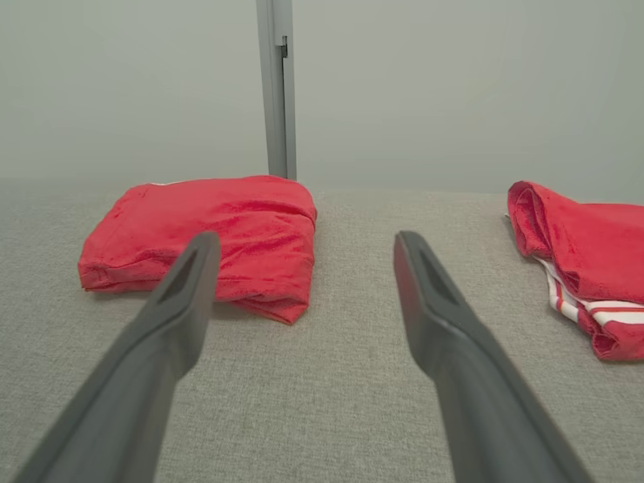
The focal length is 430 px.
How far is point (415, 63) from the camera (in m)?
0.708
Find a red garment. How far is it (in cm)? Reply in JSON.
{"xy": [253, 210], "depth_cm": 32.8}
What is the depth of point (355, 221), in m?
0.400
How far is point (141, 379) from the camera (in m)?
0.067
